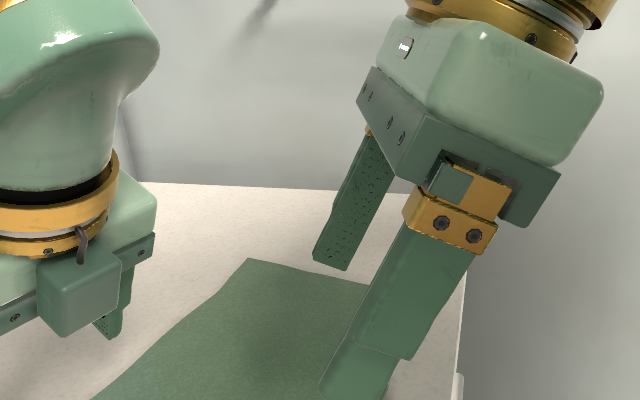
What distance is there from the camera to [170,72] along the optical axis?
32.69 inches

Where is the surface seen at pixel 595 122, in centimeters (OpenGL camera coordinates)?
(36.8, 10.3, -65.5)

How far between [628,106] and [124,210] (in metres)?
0.64

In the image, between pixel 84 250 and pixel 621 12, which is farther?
pixel 621 12

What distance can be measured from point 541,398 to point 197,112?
768 millimetres

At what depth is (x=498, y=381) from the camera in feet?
2.82

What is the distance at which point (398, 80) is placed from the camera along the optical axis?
178mm

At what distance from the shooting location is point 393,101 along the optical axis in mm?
174

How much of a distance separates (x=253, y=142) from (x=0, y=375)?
1.712 feet

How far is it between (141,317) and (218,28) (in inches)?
19.64

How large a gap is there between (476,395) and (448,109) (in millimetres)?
873

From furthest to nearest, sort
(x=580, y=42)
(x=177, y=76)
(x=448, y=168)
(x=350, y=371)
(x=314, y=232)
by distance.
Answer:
1. (x=177, y=76)
2. (x=580, y=42)
3. (x=314, y=232)
4. (x=350, y=371)
5. (x=448, y=168)

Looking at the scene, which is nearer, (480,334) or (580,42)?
(580,42)

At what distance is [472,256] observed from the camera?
0.489ft

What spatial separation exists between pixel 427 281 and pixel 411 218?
0.02m

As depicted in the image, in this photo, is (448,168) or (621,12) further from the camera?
(621,12)

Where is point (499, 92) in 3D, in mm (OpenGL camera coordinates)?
(49, 29, -134)

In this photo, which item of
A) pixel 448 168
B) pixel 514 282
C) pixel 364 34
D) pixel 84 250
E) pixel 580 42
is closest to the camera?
pixel 448 168

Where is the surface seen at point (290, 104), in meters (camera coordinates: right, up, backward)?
(-0.047, 0.152, -0.784)

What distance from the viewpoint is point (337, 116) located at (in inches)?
30.17

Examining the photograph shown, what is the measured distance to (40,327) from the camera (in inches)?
17.47

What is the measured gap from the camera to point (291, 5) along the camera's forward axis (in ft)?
2.37

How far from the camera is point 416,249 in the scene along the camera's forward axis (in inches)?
5.80
